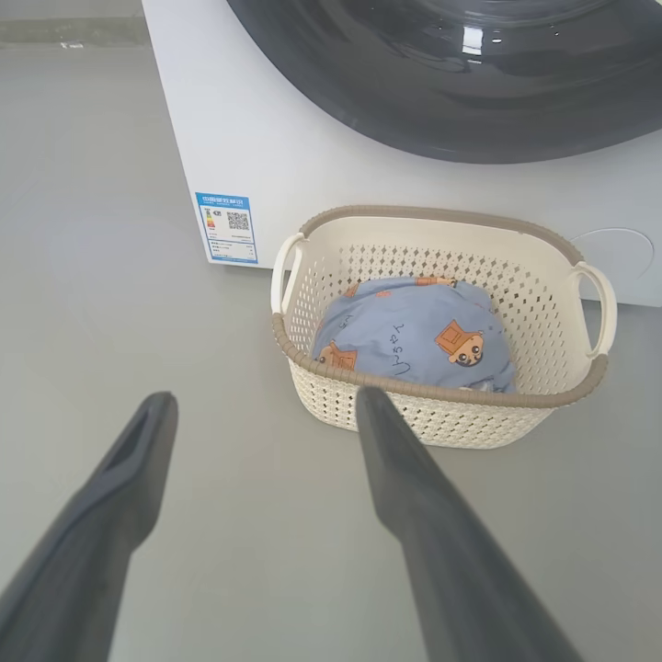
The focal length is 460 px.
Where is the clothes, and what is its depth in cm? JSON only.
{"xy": [408, 341], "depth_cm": 45.2}
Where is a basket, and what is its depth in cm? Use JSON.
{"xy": [427, 417], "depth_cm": 38.8}
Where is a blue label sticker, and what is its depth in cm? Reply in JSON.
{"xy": [226, 228], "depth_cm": 55.6}
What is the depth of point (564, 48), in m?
0.320
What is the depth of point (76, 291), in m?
0.626
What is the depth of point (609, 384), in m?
0.492
